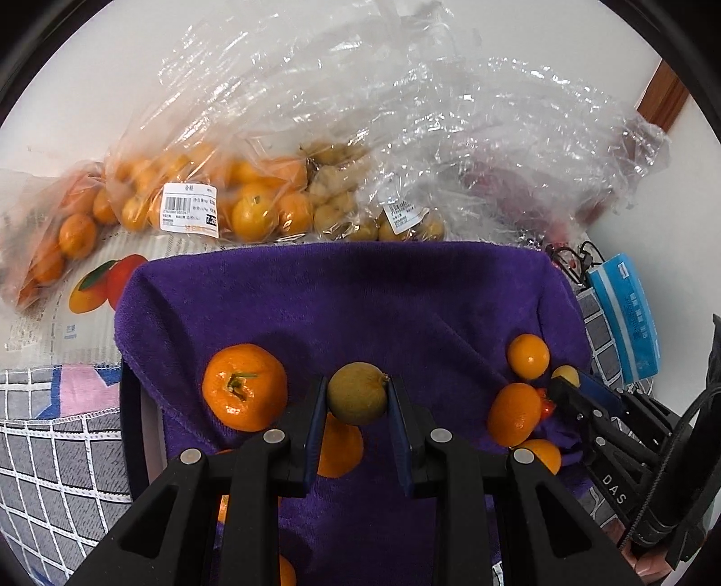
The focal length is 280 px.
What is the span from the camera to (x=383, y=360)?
0.166 m

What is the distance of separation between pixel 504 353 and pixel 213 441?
198mm

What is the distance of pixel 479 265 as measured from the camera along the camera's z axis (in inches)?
7.40

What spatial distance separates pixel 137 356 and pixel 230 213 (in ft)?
0.352

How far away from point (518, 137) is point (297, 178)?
0.165m

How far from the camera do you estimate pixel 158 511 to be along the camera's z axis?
0.041 metres

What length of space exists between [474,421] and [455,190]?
161mm

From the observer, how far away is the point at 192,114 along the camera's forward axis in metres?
0.124

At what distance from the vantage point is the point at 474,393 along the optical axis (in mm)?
168

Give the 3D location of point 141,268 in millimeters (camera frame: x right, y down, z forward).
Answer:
(-122, -25, 122)

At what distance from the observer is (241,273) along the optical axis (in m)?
0.146

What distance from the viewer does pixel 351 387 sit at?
0.361 ft

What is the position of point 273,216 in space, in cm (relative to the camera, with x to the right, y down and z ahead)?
(-5.5, -6.5, 17.2)

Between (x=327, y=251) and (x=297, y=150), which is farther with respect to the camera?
(x=297, y=150)

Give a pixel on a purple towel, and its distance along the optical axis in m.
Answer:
[342,307], 0.173 m

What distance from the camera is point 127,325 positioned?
108 mm

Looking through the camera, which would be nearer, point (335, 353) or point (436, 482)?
point (436, 482)

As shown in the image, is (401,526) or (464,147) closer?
(401,526)
